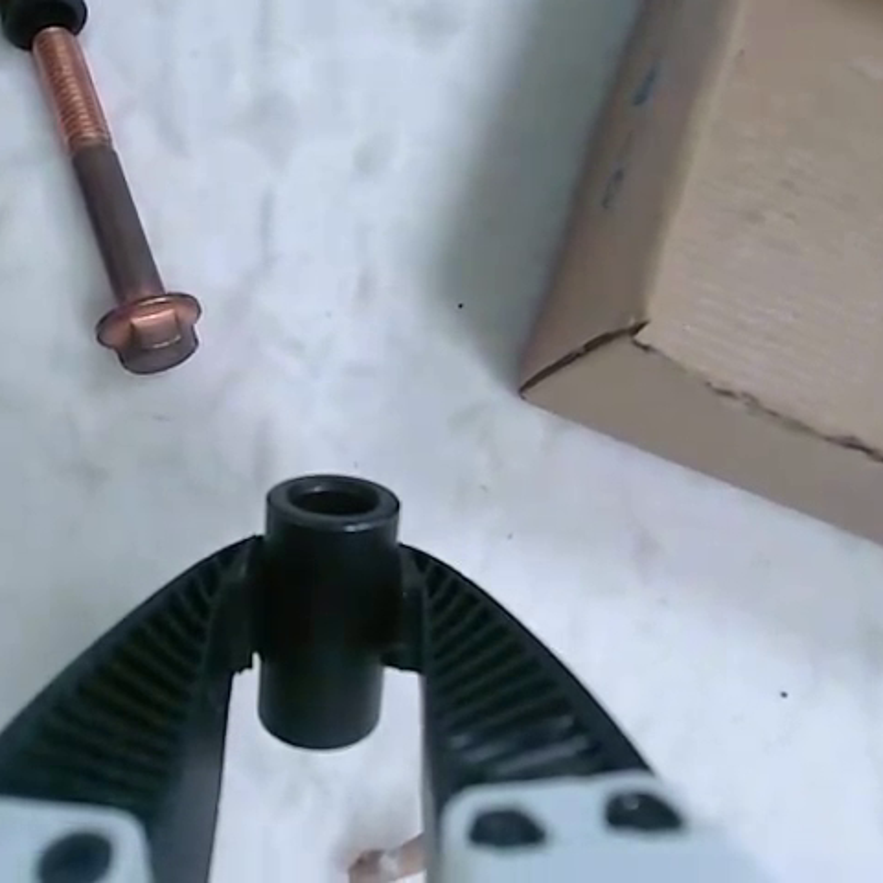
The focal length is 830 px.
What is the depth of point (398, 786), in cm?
16.2
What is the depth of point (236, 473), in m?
0.17
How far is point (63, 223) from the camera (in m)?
0.17
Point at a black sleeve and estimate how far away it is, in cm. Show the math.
Pixel: (330, 617)
Edges: (325, 475), (325, 747)
Apparent size = 747 − 475 = 272 px
True size ≈ 4.2 cm
Distance = focal length × true size ÷ apparent size = 830 × 4.2 ÷ 272 = 12.8 cm
